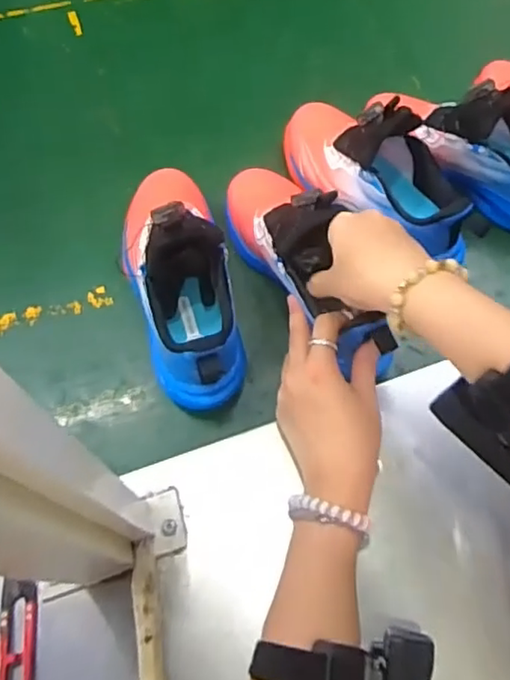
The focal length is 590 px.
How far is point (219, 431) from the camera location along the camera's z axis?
21.07 inches

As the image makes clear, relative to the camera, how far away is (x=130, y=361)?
1.801ft

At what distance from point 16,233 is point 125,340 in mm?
175

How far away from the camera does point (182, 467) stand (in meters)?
0.500

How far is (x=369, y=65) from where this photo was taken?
2.239 feet

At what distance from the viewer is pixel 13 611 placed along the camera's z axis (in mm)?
461

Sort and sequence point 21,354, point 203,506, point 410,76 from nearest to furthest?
point 203,506 → point 21,354 → point 410,76

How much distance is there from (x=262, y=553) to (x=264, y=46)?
574 mm

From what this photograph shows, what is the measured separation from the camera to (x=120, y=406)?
0.538 meters

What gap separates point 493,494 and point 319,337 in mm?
176

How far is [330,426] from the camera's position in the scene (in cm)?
43.1

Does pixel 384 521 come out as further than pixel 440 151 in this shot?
No

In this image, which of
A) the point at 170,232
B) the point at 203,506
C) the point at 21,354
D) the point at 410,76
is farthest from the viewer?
the point at 410,76

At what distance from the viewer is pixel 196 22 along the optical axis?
0.727 m

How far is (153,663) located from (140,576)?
0.050 meters

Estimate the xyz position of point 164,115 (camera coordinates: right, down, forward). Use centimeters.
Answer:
(-10.8, -26.3, 65.7)

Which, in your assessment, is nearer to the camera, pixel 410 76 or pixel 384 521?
pixel 384 521

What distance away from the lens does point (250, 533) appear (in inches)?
19.72

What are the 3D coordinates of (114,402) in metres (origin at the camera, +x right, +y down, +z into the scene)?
(-0.121, 0.049, 0.539)

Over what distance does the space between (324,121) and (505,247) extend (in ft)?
0.768

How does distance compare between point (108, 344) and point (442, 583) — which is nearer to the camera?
point (442, 583)

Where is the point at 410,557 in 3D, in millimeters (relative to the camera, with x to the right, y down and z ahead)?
(117, 156, 486)
